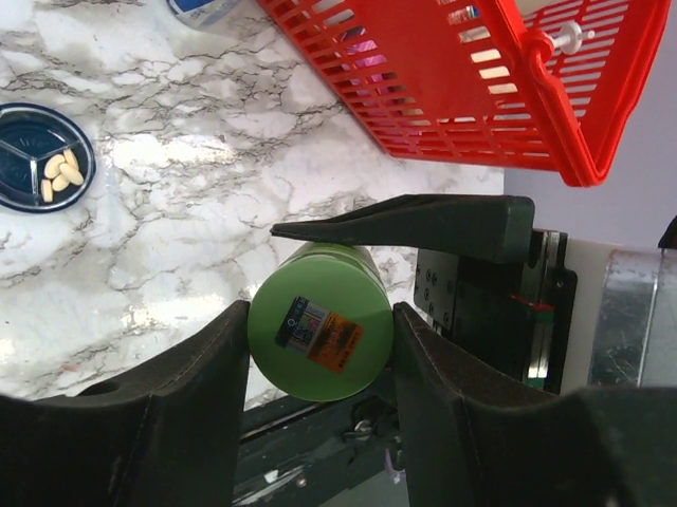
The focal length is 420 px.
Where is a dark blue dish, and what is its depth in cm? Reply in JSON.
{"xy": [40, 171], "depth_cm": 29.0}
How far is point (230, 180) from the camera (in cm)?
39.1
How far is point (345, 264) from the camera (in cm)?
13.3
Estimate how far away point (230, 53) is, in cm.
37.7
